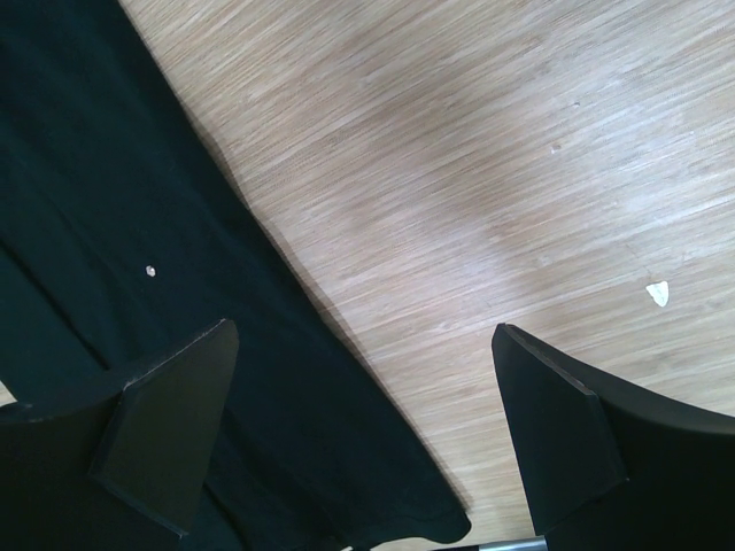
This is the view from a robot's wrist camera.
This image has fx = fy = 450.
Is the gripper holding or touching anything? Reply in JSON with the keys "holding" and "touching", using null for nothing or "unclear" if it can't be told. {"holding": null, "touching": "unclear"}
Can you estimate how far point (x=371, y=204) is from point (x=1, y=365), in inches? 13.6
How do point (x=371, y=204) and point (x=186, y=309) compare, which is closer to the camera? point (x=371, y=204)
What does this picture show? A gripper's two dark jaws are open above a light wood-grain surface, with a dark cloth lying across the left side and a few small pale specks.
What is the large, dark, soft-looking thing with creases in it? It is a piece of dark cloth.
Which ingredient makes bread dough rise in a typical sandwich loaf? Yeast
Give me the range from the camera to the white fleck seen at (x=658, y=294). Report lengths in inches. 8.7
